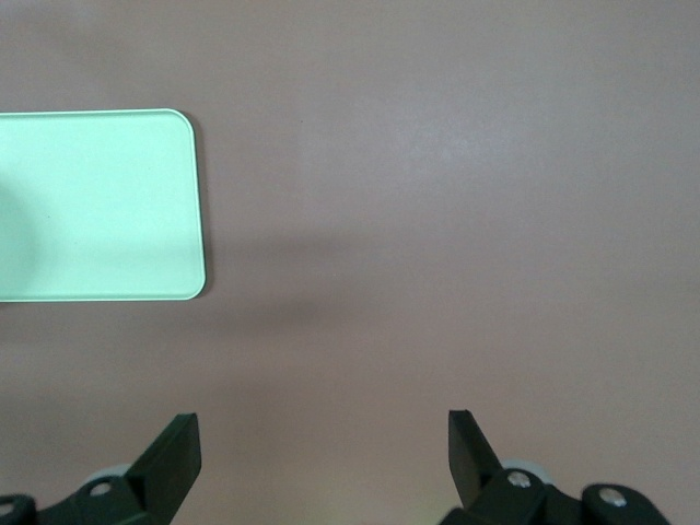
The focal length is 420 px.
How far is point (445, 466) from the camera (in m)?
0.660
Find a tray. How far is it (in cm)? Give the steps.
Position in the image: (101, 223)
Opposite edges: (100, 112), (102, 300)
Apparent size = sqrt((102 - 100)^2 + (300 - 112)^2) = 188 px
Physical size: about 26.8 cm
Distance from the camera = focal length * physical size / apparent size = 420 * 26.8 / 188 = 59.9 cm
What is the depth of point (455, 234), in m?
0.590
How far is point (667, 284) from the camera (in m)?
0.591
